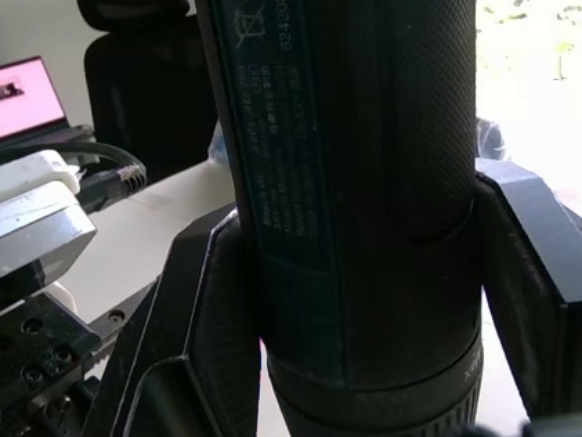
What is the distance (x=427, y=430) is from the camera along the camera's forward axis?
88 mm

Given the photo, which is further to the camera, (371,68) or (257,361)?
(257,361)

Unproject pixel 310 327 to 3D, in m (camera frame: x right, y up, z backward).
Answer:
(0.003, -0.016, -0.080)

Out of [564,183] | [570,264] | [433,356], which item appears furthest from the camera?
[564,183]

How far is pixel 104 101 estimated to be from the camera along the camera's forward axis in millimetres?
1107

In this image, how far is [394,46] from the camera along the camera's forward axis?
0.06 metres

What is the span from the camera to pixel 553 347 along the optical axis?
0.06 m

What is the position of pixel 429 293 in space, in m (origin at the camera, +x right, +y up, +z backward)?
(0.020, -0.011, -0.077)

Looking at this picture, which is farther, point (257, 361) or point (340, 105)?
point (257, 361)

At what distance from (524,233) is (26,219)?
121mm

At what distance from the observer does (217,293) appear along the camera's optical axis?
7.1 centimetres

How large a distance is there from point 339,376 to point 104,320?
0.13m

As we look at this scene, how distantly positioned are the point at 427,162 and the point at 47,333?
136mm

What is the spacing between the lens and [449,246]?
0.249 ft

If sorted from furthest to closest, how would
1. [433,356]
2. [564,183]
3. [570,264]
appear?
[564,183], [433,356], [570,264]

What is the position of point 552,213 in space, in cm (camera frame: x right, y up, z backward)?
(3.4, 0.1, -6.9)

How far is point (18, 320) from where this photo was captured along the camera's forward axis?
0.16m

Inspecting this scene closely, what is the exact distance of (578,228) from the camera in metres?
0.07

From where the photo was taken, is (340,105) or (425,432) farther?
(425,432)

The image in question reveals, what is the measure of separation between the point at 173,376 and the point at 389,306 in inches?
1.21

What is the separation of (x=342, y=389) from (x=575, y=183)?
359 millimetres

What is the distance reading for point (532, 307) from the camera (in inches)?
2.48

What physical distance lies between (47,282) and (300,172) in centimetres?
12.7
